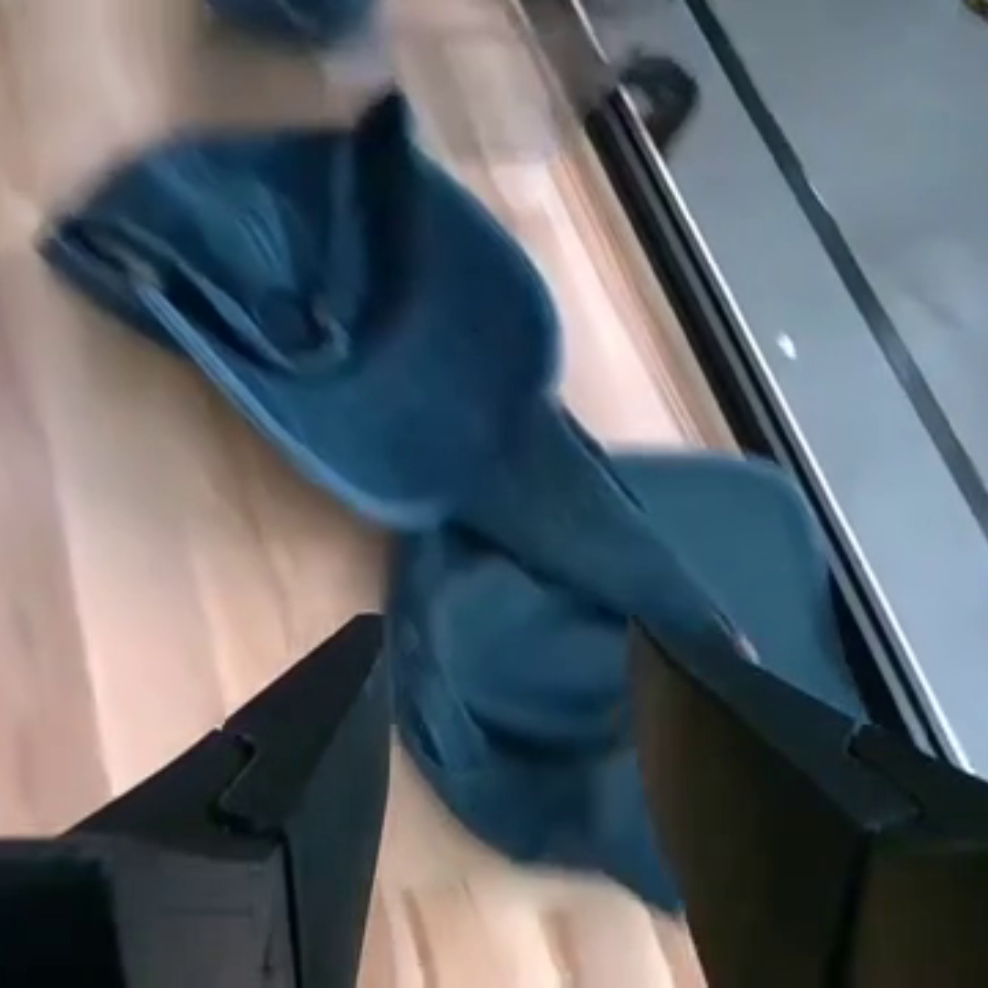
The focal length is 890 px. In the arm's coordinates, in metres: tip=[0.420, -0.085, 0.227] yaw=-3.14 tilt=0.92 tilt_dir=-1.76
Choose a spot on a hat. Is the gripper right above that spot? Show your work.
Hat: pixel (292, 251)
Spot straight below the gripper: (304, 890)
Offset right in the image ≈ -0.032 m
Offset up in the image ≈ 0.257 m
Image right, in the arm's axes = (cos(yaw), sin(yaw)) = (cos(-3.14), sin(-3.14)) = (-1.000, -0.002)
Image up, in the arm's axes = (-sin(yaw), cos(yaw)) = (0.002, -1.000)
Move = offset right × image right + offset up × image up = -0.032 × (-1.000, -0.002) + 0.257 × (0.002, -1.000) = (0.033, -0.257) m
Goal = tip + move = (0.420, -0.085) + (0.033, -0.257) = (0.453, -0.342) m
Length of the move = √(0.033² + (-0.257)²) = 0.259 m
Lined up (within 0.02 m)? 0.259 ≥ 0.02, so no
